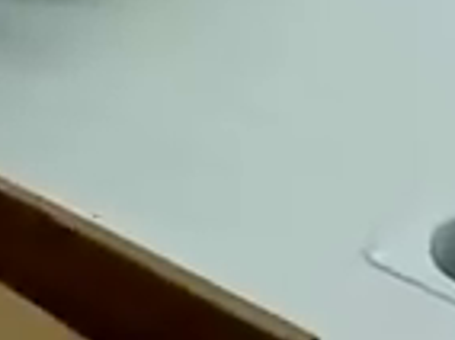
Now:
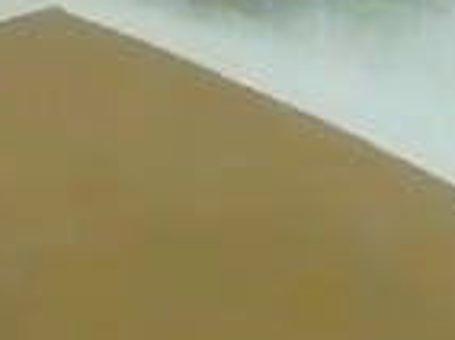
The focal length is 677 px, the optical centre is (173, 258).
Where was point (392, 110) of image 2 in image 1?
out of view
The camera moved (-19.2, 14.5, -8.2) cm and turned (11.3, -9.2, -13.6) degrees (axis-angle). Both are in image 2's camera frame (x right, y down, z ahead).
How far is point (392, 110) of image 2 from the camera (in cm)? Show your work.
In image 1: out of view, so can't triangulate
Depth ≈ 42.3 cm
